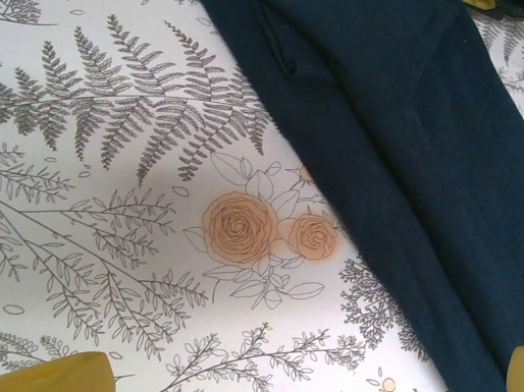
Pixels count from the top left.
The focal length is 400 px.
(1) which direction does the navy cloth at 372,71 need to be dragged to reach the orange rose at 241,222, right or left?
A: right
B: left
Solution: B: left
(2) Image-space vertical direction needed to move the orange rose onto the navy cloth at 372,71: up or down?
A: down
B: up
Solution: B: up
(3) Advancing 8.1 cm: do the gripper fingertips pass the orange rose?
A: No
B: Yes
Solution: A: No
